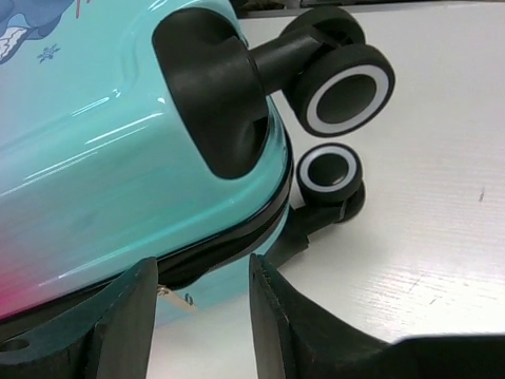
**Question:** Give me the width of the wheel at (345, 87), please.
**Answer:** It's about 0.050 m across.

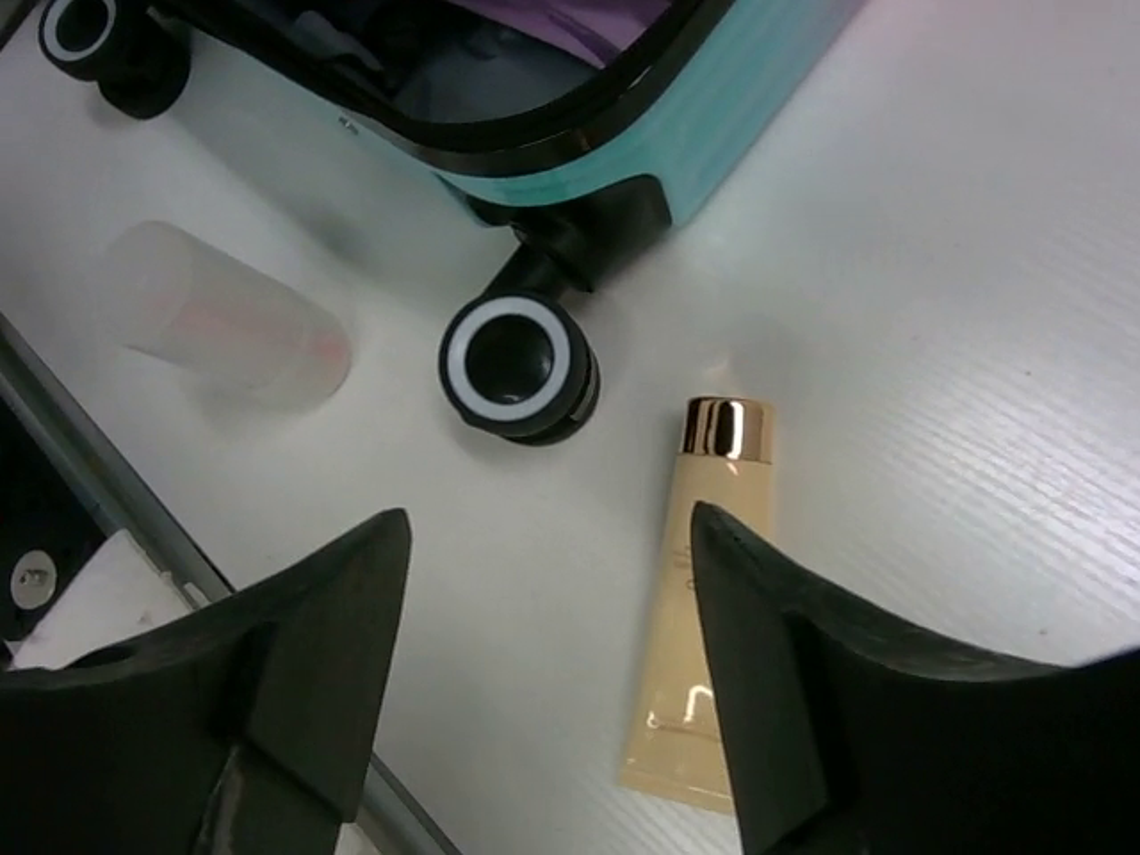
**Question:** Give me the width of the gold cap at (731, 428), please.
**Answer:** It's about 0.020 m across.

